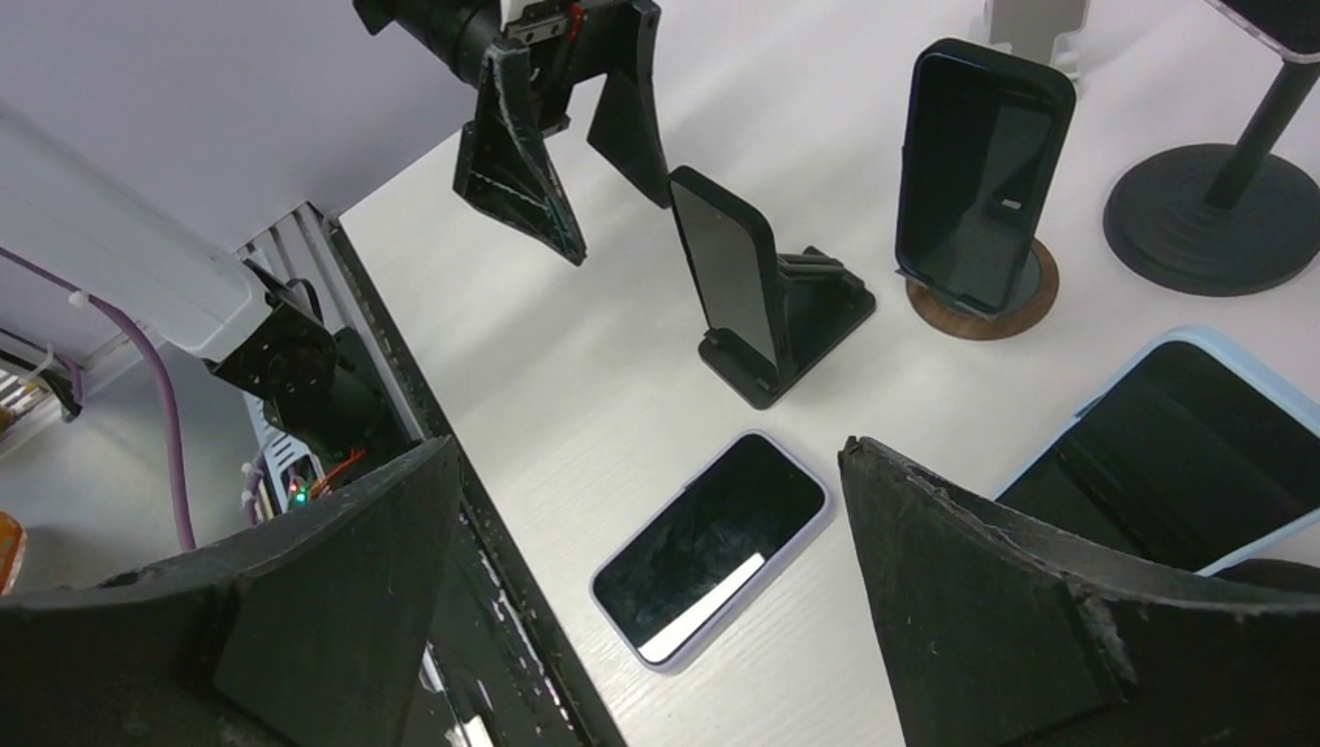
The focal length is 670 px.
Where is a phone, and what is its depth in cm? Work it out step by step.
Location: (744, 517)
Endpoints: (621, 636), (799, 466)
Apparent size = sqrt((799 - 621)**2 + (636 - 466)**2) = 246 px
Actual size ~ 14.8 cm
Depth = focal length * actual size / apparent size = 670 * 14.8 / 246 = 40.3 cm
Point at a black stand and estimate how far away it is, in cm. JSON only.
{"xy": [1211, 210], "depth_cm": 41.0}
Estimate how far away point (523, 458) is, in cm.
48.8
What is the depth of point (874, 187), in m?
0.513
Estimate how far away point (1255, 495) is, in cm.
23.5
